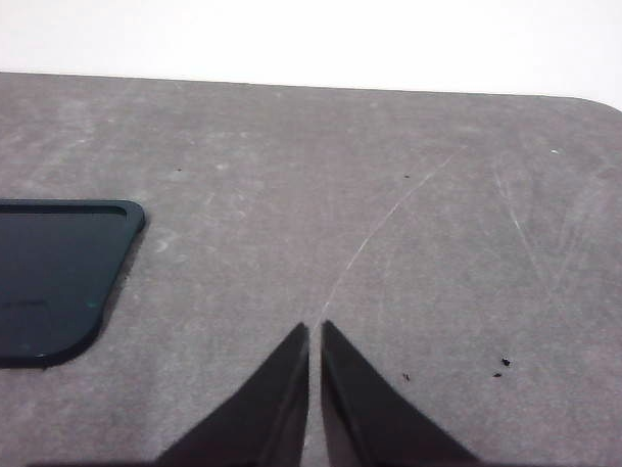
Checking the spot at pixel (x=292, y=249) against the spot at pixel (x=162, y=126), the one with less depth is the spot at pixel (x=292, y=249).
The range from the camera to the spot at pixel (x=297, y=431) is 10 cm.
From where the picture was taken, the spot at pixel (x=412, y=76) is about 68 cm away.
